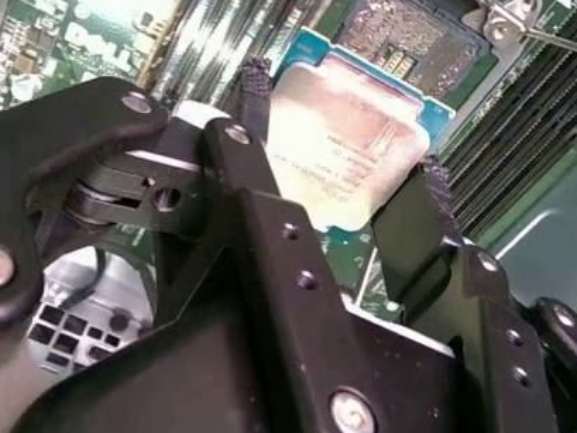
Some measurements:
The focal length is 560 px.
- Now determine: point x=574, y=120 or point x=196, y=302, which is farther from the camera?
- Point x=574, y=120
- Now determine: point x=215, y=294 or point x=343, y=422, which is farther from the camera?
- Point x=215, y=294
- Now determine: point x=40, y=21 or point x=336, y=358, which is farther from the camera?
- Point x=40, y=21
